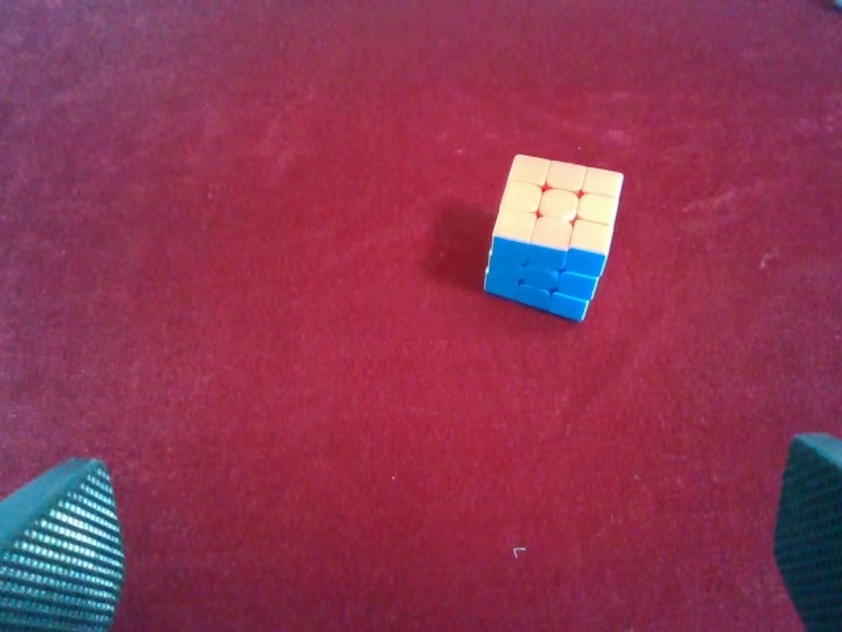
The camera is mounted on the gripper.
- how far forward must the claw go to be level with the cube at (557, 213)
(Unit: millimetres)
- About 286 mm.
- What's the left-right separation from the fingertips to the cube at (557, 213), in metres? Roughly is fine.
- 0.07 m to the right.
